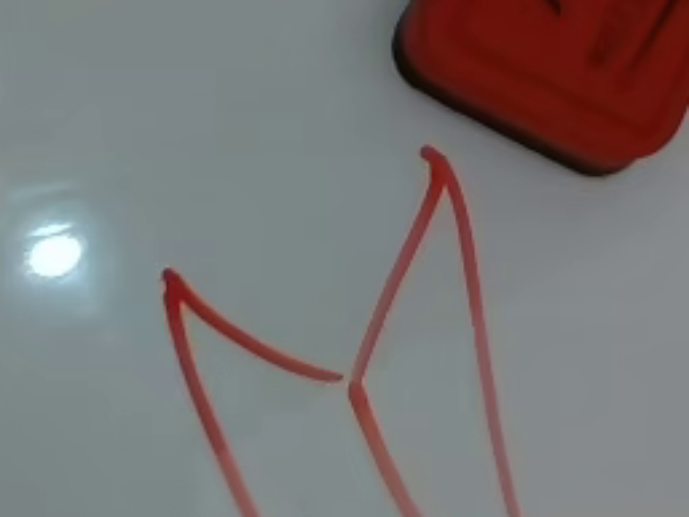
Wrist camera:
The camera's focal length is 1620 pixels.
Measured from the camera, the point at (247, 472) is 315 mm away.
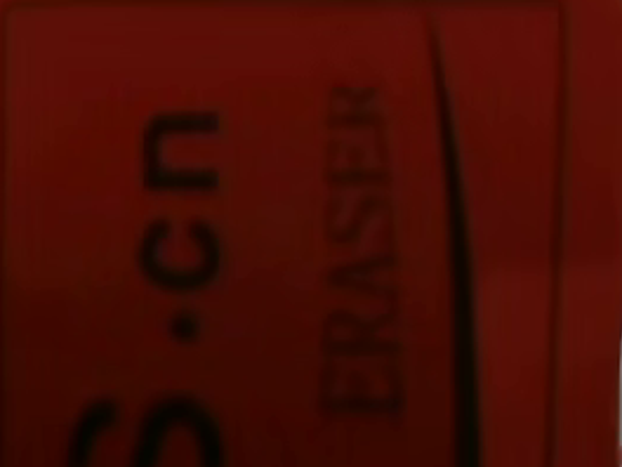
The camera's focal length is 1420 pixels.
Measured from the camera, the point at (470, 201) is 112 mm away.
